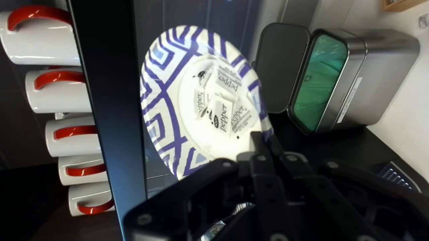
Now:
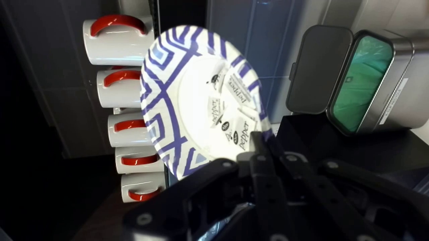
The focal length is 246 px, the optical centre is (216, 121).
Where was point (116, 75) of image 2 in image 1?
[48, 76]
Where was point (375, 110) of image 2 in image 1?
[333, 109]
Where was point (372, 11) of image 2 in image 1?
[328, 10]
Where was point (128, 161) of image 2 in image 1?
[74, 172]
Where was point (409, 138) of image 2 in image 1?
[365, 135]
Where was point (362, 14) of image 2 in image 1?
[319, 13]
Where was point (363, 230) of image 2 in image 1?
on the gripper
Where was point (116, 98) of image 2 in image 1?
[50, 103]
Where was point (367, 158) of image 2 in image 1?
[326, 157]
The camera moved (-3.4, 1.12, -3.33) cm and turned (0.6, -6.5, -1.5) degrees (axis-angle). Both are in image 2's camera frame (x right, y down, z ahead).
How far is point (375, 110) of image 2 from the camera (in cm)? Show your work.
Match in image 1: (333, 109)
Lens distortion: small
With the camera's turn undone = (333, 109) rotated by (-0.6, 6.5, 1.5) degrees = (370, 115)
Parallax in x = 370 - 375 = -5 px, too small to triangulate
Depth by eye ≈ 55.3 cm
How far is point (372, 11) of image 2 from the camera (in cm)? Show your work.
Match in image 1: (328, 10)
Lens distortion: small
With the camera's turn undone = (328, 10) rotated by (-0.6, 6.5, 1.5) degrees = (366, 10)
Parallax in x = 366 - 372 = -6 px, too small to triangulate
Depth by eye ≈ 68.6 cm
